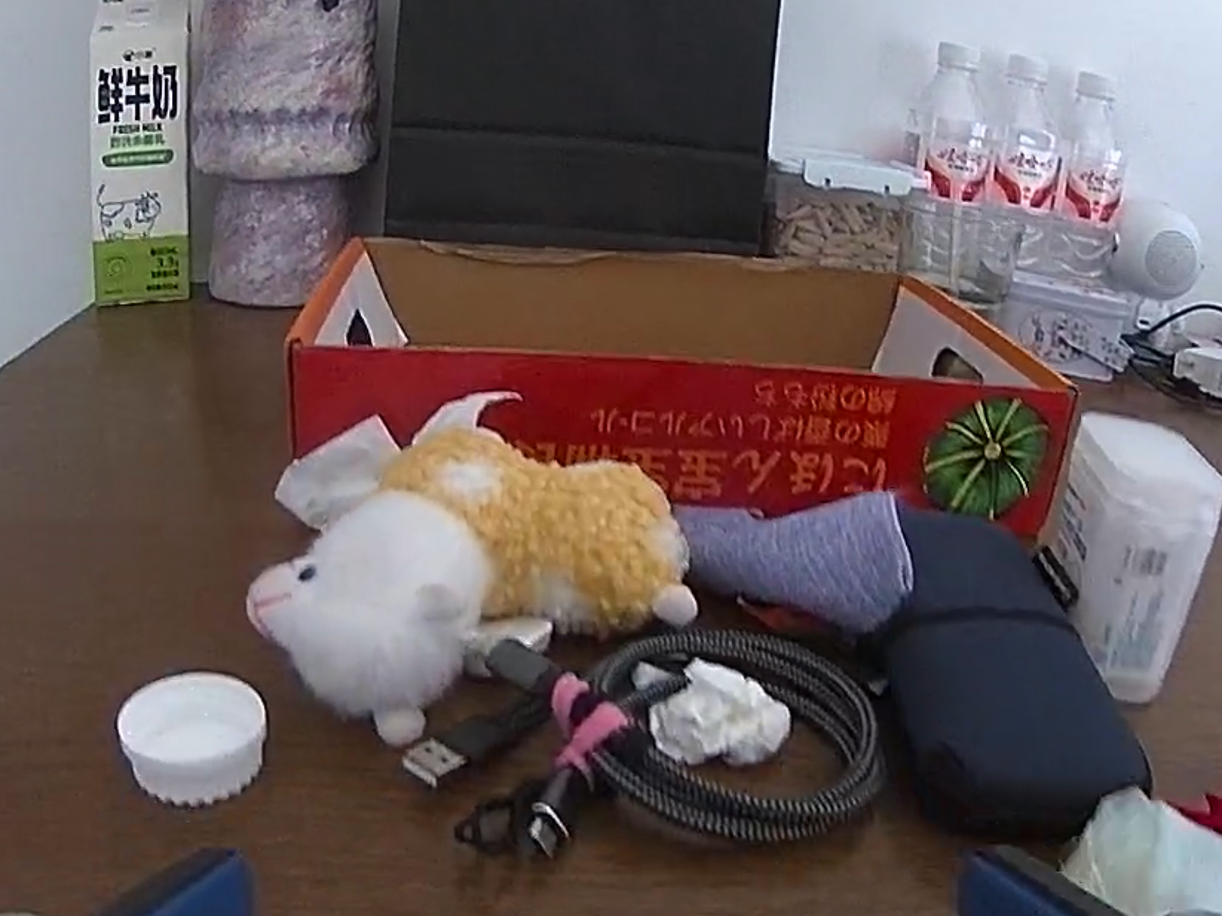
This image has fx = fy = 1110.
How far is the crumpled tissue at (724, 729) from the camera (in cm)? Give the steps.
True size ≈ 3.2 cm
Endpoints: (679, 692), (765, 762)
Size in pixels = sqrt((765 - 679)^2 + (762 - 692)^2) = 111 px
Distance from the camera = focal length * true size / size in pixels = 1110 * 3.2 / 111 = 32.0 cm
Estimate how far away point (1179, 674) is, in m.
0.38
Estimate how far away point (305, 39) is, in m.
0.64
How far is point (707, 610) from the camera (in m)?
0.39
